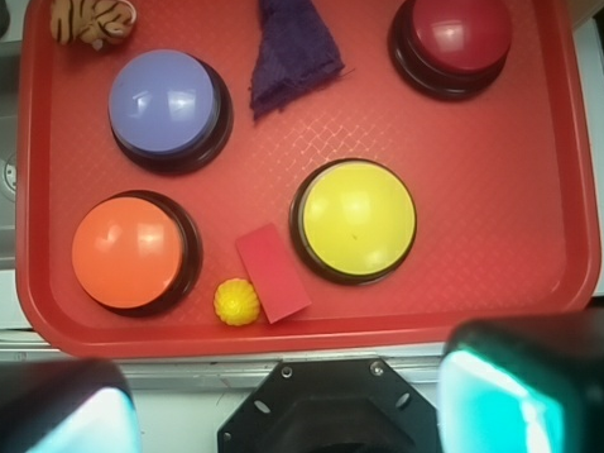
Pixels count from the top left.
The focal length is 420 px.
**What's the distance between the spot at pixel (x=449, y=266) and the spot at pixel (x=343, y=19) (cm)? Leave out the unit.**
20.8

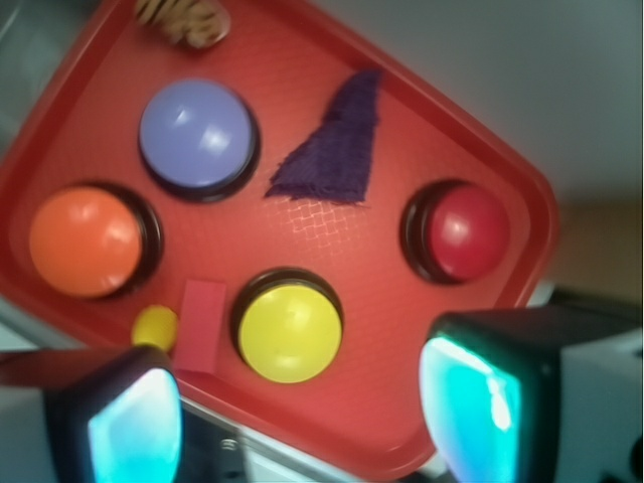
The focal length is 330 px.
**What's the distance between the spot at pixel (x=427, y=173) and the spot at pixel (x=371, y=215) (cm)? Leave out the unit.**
6.3

